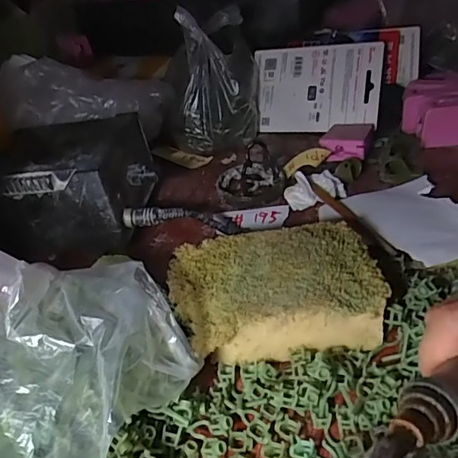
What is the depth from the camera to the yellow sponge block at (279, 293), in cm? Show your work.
Edge pixels: (172, 307), (387, 281)
True size across the view ≈ 15.3 cm
Size in pixels = √((387 − 172)² + (307 − 281)²) = 217 px
Focal length ≈ 460 px
Distance = focal length × true size ÷ size in pixels = 460 × 15.3 ÷ 217 = 32.4 cm
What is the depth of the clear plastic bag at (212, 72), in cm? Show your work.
Edge pixels: (216, 12), (217, 152)
True size across the view ≈ 16.1 cm
Size in pixels = √((217 − 216)² + (152 − 12)²) = 140 px
Distance = focal length × true size ÷ size in pixels = 460 × 16.1 ÷ 140 = 52.9 cm
